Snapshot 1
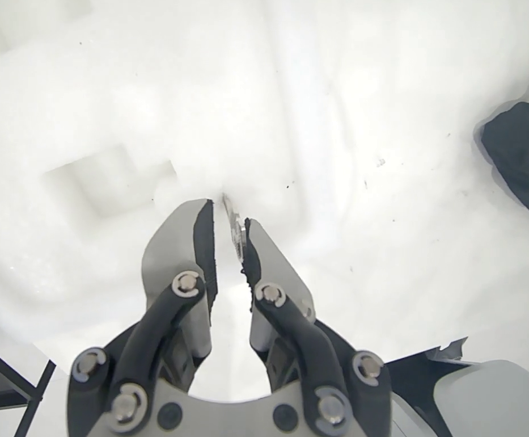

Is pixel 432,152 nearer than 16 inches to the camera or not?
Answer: yes
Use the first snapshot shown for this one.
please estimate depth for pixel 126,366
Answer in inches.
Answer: ~2.5 inches
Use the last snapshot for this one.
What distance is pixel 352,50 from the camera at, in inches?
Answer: ~5.8 inches
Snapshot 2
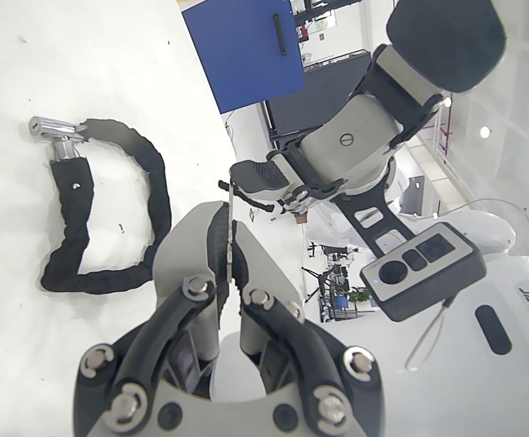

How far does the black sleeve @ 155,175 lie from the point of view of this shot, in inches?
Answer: ~14.4 inches
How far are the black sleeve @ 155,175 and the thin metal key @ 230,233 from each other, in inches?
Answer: ~11.3 inches
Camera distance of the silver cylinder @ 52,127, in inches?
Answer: ~8.7 inches
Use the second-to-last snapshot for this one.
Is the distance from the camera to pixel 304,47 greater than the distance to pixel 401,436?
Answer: no
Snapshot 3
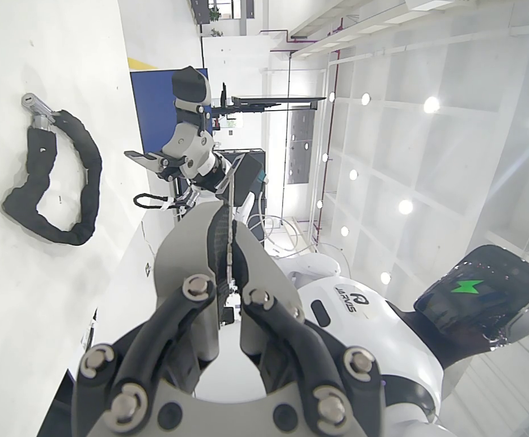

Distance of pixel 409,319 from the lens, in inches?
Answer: ~23.3 inches
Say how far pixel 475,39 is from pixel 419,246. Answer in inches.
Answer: ~123.6 inches
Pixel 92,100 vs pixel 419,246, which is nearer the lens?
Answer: pixel 92,100
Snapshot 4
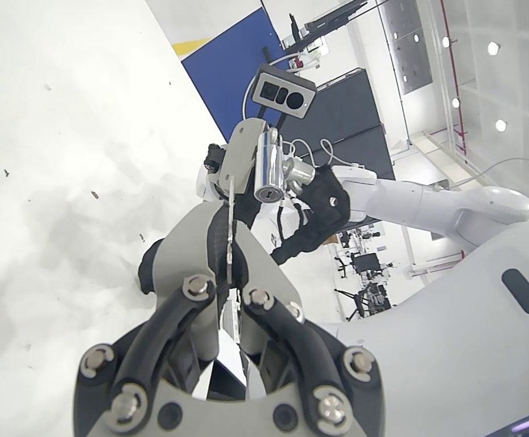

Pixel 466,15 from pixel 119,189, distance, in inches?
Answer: ~268.3 inches
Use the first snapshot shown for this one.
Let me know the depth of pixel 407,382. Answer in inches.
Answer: ~18.8 inches
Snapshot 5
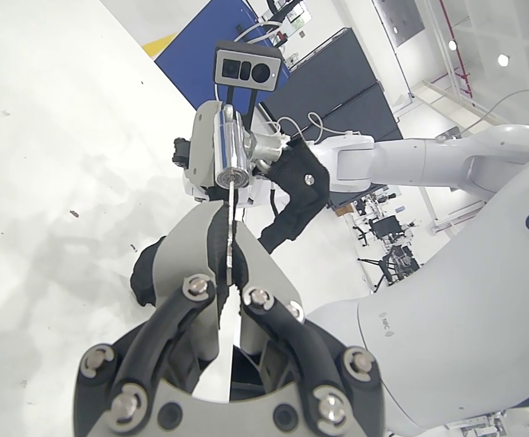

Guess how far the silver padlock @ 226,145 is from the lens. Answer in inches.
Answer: ~6.6 inches
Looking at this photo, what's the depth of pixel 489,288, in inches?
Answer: ~13.9 inches
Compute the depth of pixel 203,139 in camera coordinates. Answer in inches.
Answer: ~7.9 inches
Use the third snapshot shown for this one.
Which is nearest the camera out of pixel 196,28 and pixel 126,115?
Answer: pixel 126,115
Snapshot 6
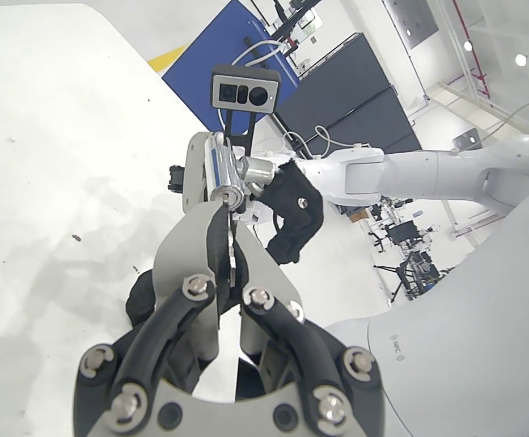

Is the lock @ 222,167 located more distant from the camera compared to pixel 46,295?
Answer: no
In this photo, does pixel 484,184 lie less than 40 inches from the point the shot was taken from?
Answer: yes
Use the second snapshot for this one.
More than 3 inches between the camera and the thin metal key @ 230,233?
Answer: yes
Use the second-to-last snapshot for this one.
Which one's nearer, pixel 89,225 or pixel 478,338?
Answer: pixel 89,225
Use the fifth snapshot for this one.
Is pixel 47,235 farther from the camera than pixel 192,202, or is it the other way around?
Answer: pixel 192,202
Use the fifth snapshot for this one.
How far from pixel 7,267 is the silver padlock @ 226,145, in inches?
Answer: ~8.6 inches
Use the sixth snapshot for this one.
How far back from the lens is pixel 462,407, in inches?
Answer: ~13.3 inches
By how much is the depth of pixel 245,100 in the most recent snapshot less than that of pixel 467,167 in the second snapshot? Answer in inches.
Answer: 224.7 inches
